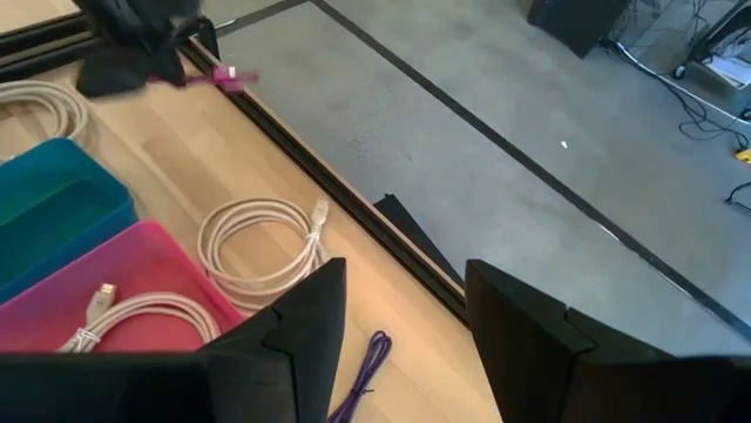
Question: Looking down the gripper's axis, how far ahead of the tips is the pink tray seen at column 139, row 262 (millimetres)?
Answer: Around 289 millimeters forward.

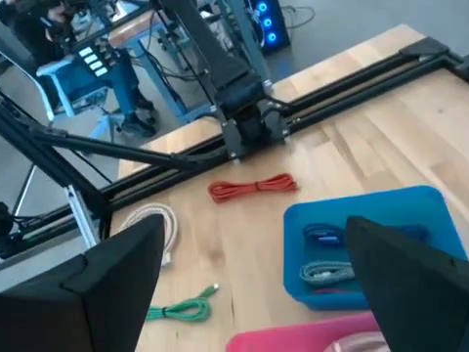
Question: Looking down the gripper's axis, how far ahead of the tips is the pink bin seen at column 309, row 337 (millimetres)?
Answer: Around 161 millimeters forward.

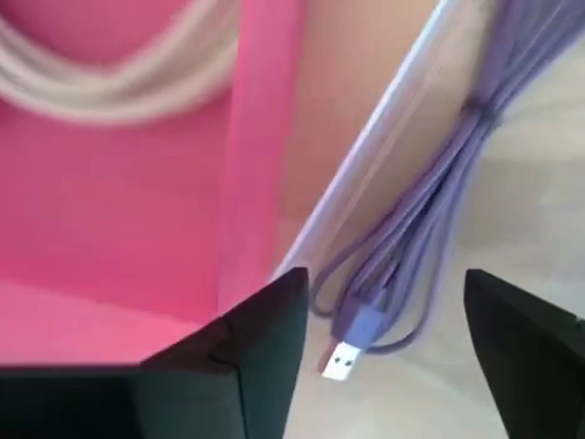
Question: Looking down the gripper's axis, how far ahead of the tips is the pink bin seen at column 120, row 215 (millimetres)?
Answer: Around 58 millimeters forward.

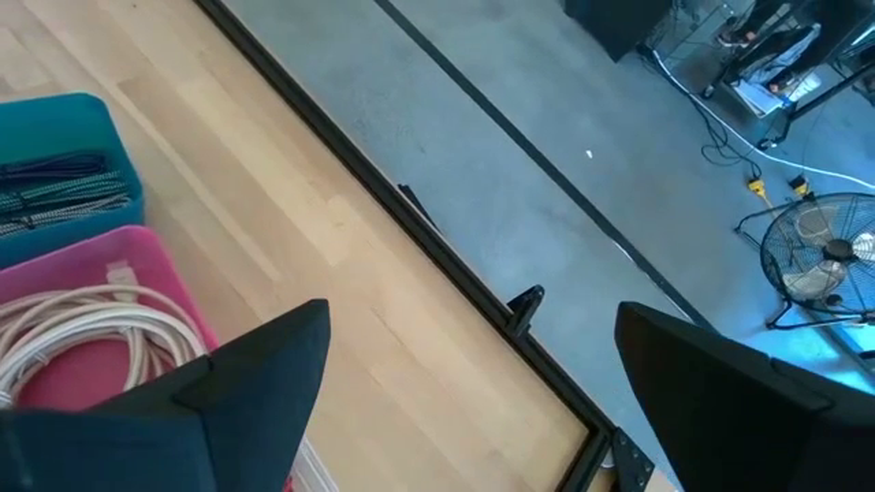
Question: Looking down the gripper's axis, how far ahead of the tips is the pink bin seen at column 84, row 376 (millimetres)?
Answer: Around 203 millimeters forward.

